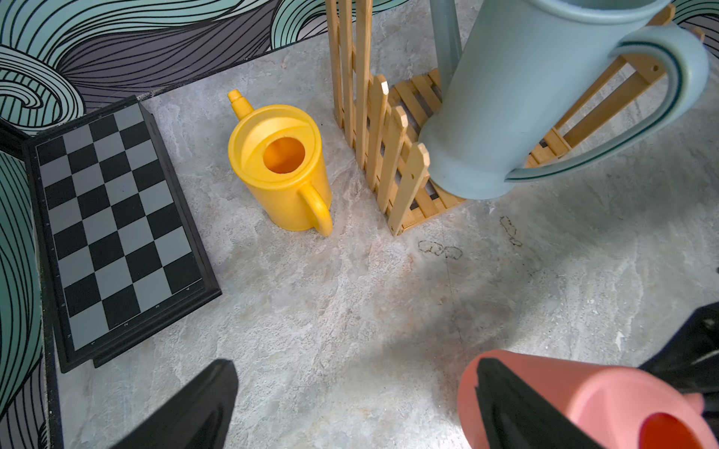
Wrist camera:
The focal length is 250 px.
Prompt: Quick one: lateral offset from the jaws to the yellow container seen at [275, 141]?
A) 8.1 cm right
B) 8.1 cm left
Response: B

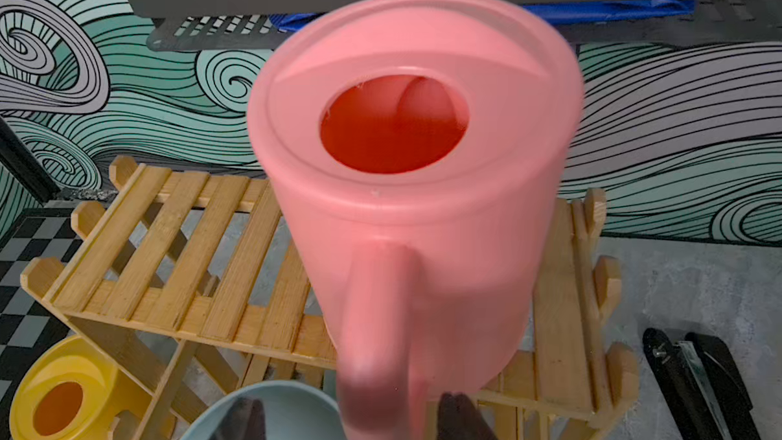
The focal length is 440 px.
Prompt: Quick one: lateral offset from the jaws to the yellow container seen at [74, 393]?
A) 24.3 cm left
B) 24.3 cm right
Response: A

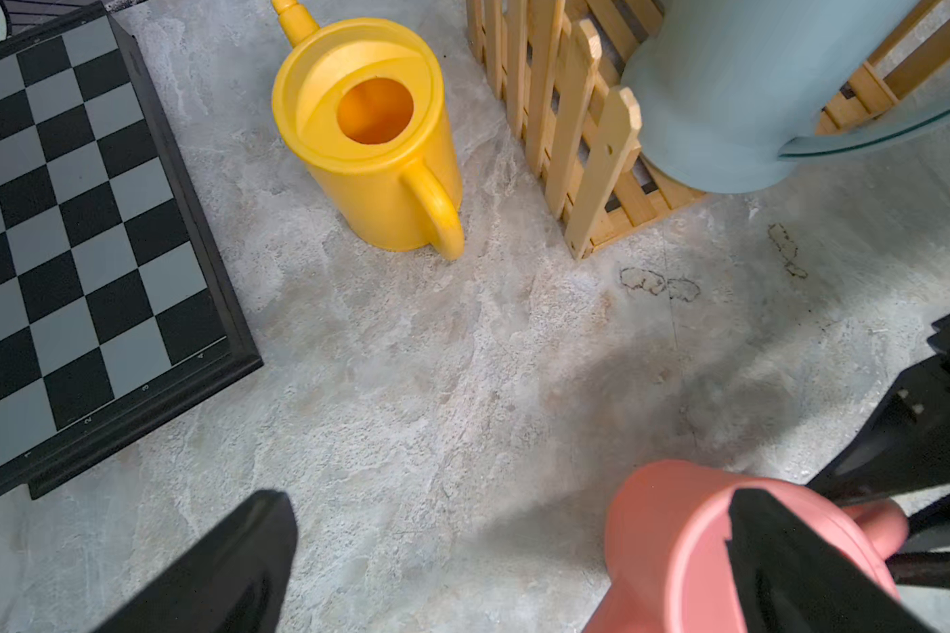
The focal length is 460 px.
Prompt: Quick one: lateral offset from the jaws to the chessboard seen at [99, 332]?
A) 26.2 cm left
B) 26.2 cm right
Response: A

